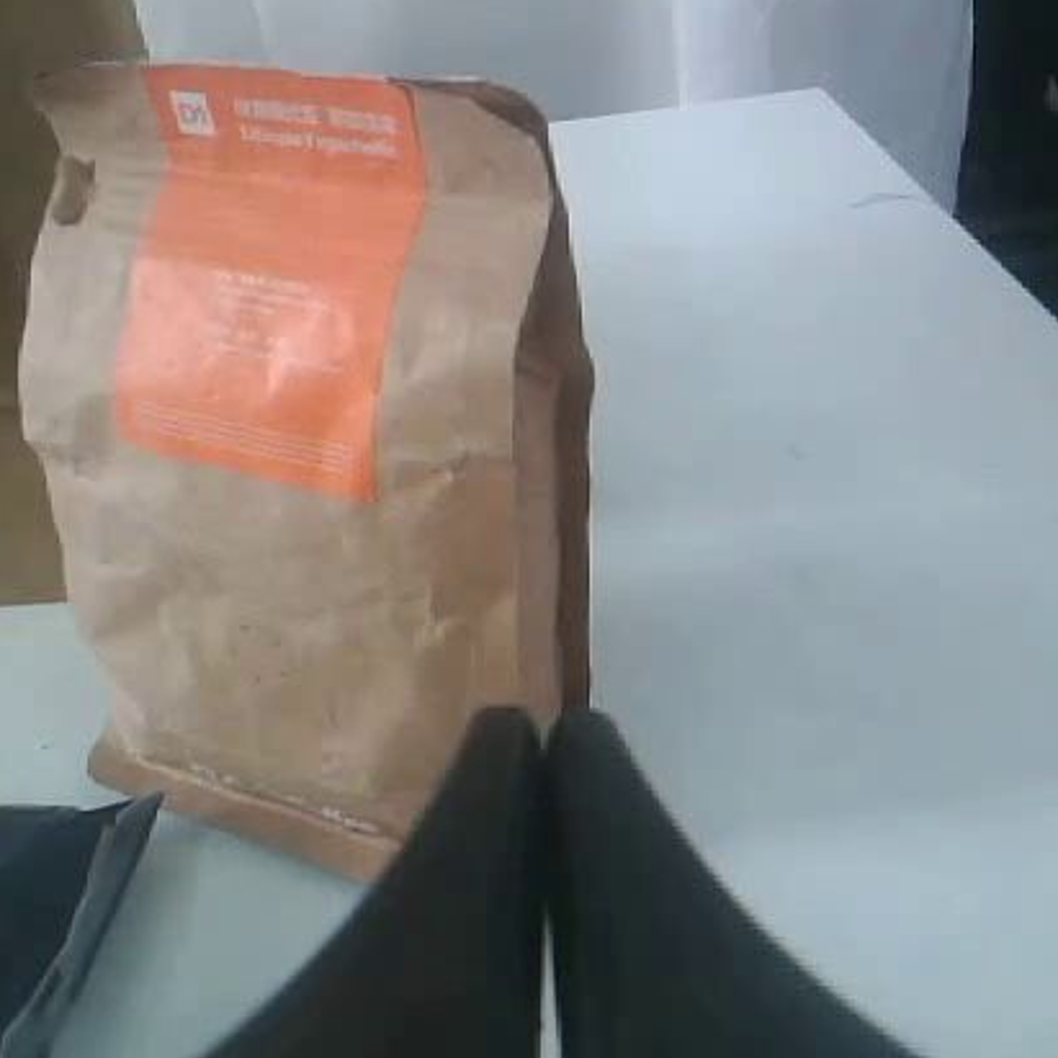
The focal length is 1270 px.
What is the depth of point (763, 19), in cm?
78.4
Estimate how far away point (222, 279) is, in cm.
27.5
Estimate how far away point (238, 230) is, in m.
0.274
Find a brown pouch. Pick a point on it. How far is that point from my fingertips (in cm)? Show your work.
Where the fingertips would meet: pixel (539, 824), depth ≈ 12.0 cm
Brown pouch: pixel (307, 366), depth ≈ 26.5 cm
Ahead = object depth − fingertip depth = 26.5 − 12.0 = 14.5 cm
Right of the fingertips ≈ -4.7 cm
Down from the fingertips ≈ -5.5 cm
Total distance = √(ahead² + right² + down²) = √(14.5² + (-4.7)² + (-5.5)²) = 16.2 cm
